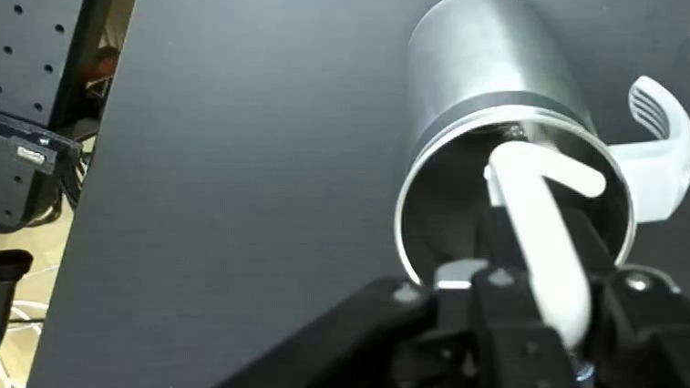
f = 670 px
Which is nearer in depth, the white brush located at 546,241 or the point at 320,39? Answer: It's the white brush located at 546,241.
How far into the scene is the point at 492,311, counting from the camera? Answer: It's about 11.4 cm away.
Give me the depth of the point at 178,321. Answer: It's roughly 54.9 cm from the lens.
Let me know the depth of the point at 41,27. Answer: Roughly 48.0 cm.
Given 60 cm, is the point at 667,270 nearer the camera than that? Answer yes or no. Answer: Yes
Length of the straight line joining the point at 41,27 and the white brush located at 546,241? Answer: I'd say 43.7 cm.
